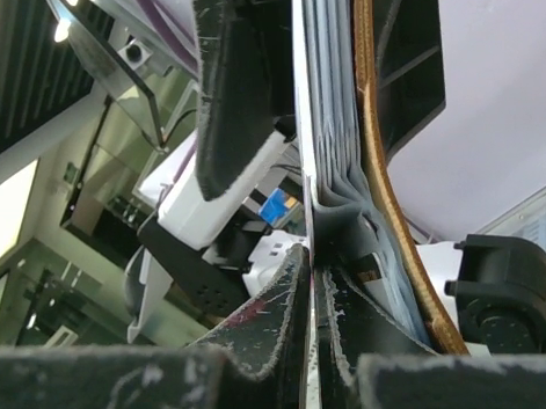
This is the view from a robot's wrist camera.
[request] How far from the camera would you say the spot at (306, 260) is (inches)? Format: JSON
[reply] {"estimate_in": 5.0}
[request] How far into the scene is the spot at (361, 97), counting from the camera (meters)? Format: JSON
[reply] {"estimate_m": 0.139}
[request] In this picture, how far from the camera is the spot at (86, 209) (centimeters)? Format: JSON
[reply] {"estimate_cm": 498.7}
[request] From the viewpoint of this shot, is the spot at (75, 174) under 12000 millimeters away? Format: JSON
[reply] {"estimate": true}
